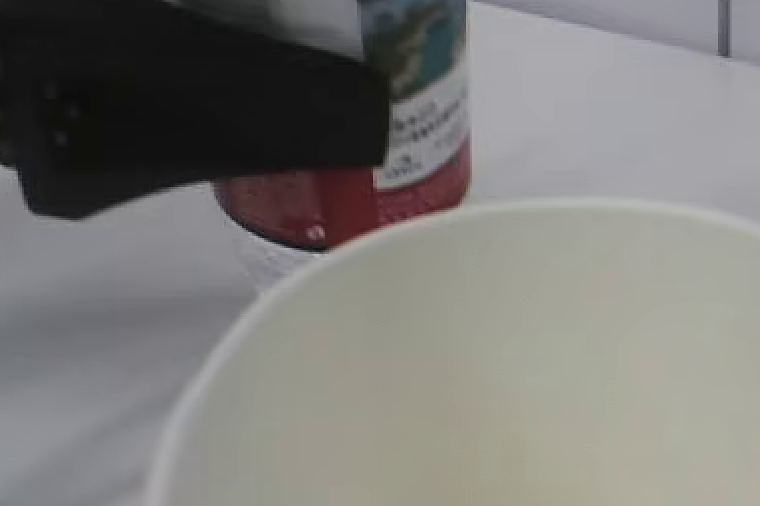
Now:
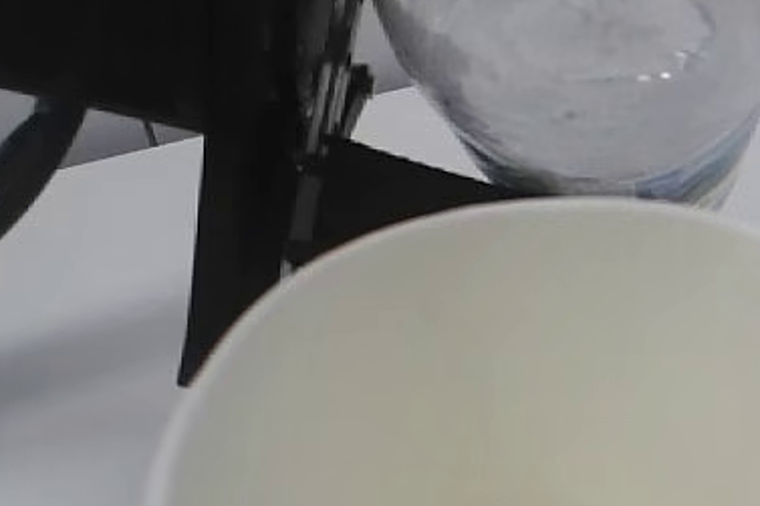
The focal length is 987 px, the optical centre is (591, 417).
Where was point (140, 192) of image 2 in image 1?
out of view
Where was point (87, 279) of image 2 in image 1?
out of view
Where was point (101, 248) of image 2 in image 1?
out of view
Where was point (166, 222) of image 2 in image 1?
out of view
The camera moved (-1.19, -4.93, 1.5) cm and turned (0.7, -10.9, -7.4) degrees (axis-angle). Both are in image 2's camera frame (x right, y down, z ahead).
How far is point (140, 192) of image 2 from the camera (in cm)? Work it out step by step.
Same point in image 1: out of view, so can't triangulate
Depth by eye: about 59.4 cm
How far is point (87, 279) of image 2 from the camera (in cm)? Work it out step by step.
Same point in image 1: out of view, so can't triangulate
Depth by eye: about 49.4 cm
